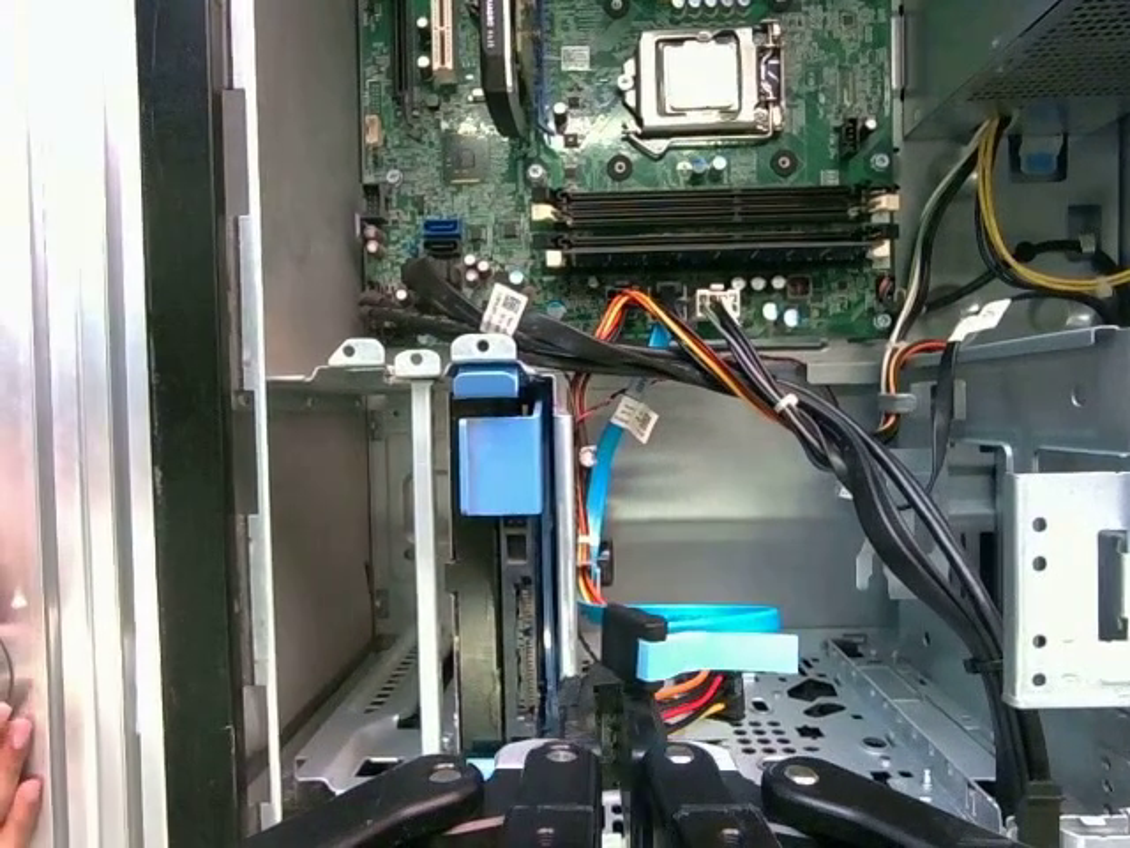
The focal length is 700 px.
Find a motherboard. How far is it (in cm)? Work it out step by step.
Position in the image: (693, 151)
Opposite edges: (362, 172), (894, 172)
Size in pixels = 894 - 362 = 532 px
True size ≈ 24.5 cm
Distance from the camera = focal length · true size / size in pixels = 700 · 24.5 / 532 = 32.2 cm
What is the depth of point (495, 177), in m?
0.324
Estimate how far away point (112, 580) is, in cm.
35.6
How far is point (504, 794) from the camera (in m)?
0.108
